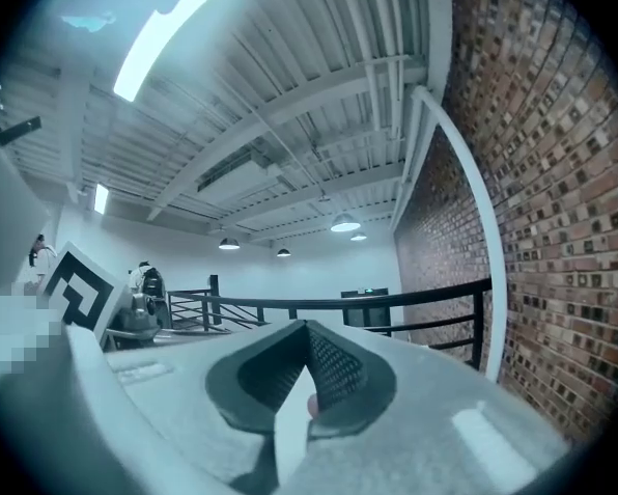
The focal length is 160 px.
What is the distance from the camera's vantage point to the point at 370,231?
5.980 m

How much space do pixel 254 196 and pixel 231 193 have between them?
92.3 cm

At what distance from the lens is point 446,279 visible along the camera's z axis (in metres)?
1.609

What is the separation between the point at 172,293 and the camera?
2330 mm

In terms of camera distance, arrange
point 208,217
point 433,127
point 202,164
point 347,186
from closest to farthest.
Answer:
point 433,127, point 202,164, point 347,186, point 208,217

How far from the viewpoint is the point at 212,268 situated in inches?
179.96

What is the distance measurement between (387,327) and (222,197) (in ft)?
10.097

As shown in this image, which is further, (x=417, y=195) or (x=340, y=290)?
(x=340, y=290)

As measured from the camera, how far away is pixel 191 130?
4.645 ft

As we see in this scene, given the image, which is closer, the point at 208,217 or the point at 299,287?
the point at 208,217

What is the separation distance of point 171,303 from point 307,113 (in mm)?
3854

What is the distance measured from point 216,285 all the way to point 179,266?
4.805 feet

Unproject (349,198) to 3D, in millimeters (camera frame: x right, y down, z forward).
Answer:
(1121, -1327, 4096)

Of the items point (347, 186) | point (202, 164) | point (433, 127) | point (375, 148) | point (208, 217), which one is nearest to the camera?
point (433, 127)

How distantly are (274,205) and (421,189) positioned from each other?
293.5 cm

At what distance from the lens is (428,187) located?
1723 millimetres

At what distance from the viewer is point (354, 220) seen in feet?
8.169

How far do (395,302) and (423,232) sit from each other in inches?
79.28

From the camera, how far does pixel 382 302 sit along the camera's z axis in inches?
39.02

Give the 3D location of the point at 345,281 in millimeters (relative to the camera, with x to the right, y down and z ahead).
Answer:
(1487, 1389, 6199)

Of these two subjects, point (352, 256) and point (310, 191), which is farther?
point (352, 256)

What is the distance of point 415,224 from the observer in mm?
2733

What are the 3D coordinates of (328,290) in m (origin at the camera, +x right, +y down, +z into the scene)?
(0.792, 1.760, 6.352)
